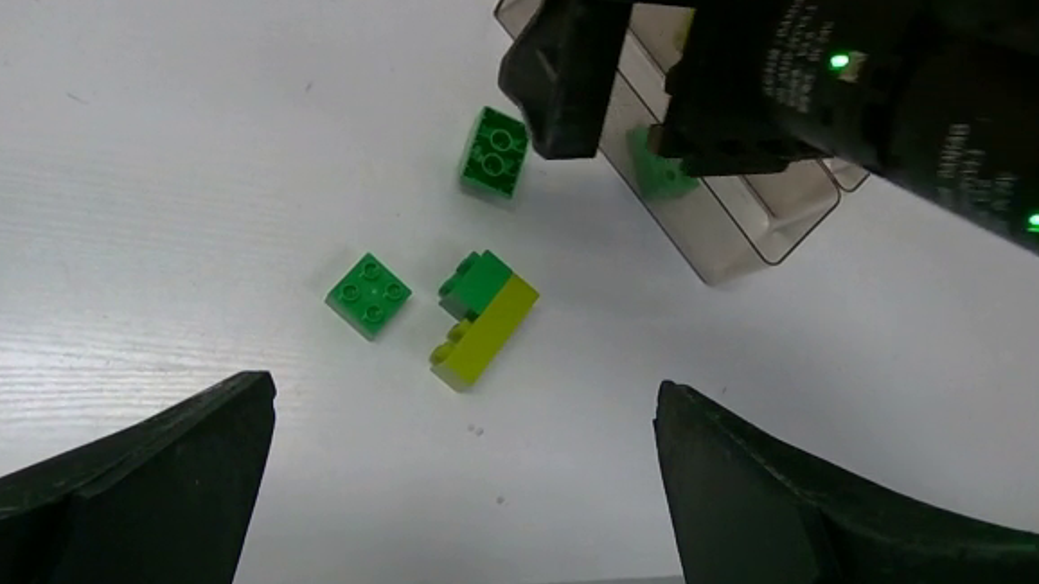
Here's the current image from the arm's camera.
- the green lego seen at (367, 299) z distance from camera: 0.360 meters
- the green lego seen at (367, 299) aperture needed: 0.031 meters
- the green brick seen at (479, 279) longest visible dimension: 0.040 meters
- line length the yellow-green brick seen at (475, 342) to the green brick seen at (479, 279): 0.033 meters
